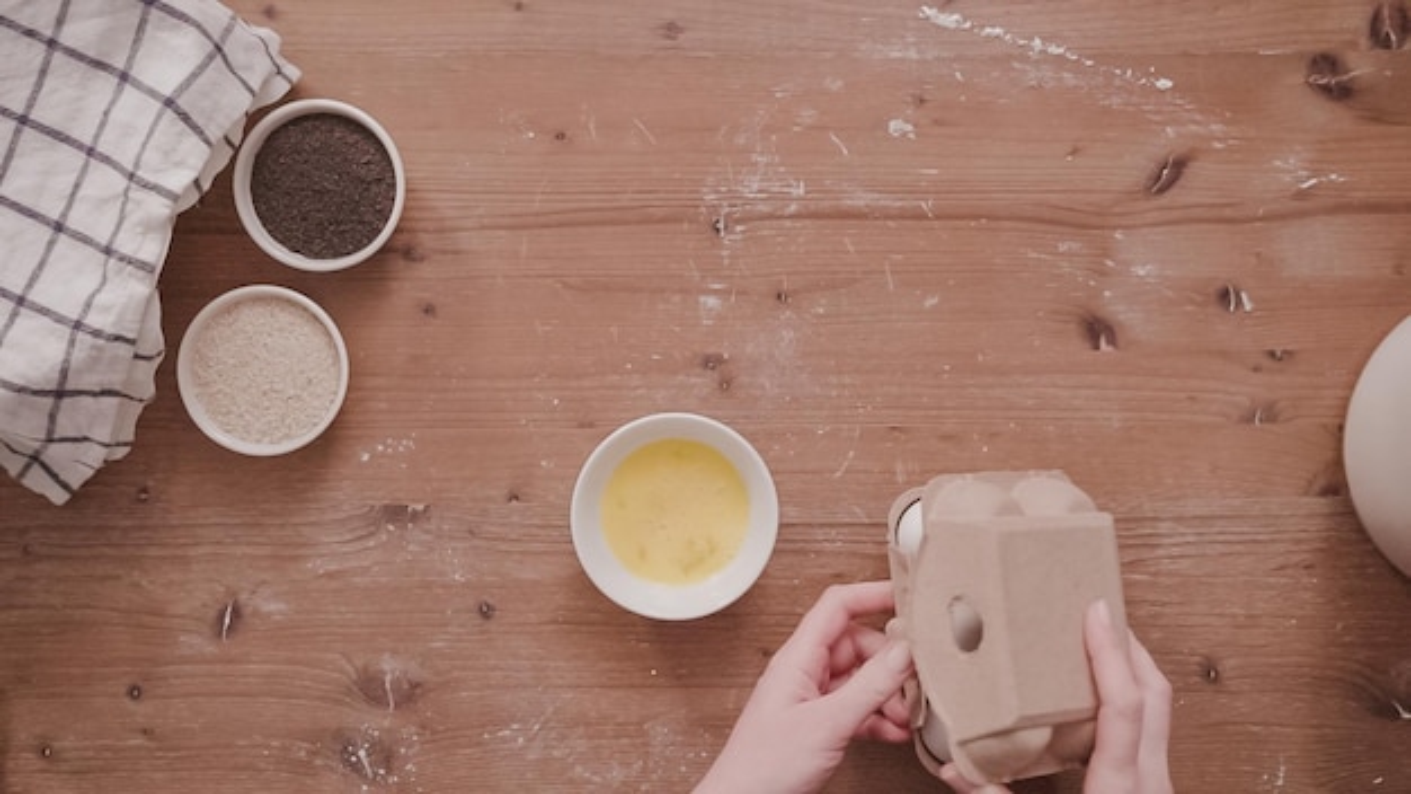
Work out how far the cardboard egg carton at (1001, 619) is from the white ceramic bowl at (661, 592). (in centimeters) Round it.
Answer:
22 centimeters
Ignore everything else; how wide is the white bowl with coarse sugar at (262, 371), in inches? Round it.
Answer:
4 inches
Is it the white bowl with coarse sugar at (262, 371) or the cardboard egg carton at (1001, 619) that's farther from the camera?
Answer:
the white bowl with coarse sugar
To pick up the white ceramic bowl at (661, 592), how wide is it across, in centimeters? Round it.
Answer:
11 centimeters
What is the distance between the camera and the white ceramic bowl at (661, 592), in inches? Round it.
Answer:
40 inches
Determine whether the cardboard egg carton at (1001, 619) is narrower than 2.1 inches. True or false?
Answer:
false
